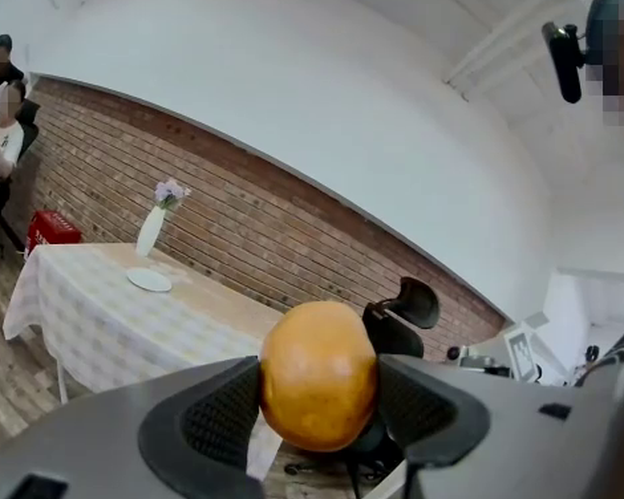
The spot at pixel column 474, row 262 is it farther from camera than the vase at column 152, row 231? yes
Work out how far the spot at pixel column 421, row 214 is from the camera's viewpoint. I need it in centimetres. 111.5 centimetres
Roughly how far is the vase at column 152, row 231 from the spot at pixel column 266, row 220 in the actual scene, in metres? 0.570 metres
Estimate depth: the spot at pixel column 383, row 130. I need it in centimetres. 105.9 centimetres
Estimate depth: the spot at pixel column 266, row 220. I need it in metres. 1.102 metres
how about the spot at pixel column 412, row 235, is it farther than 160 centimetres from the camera no
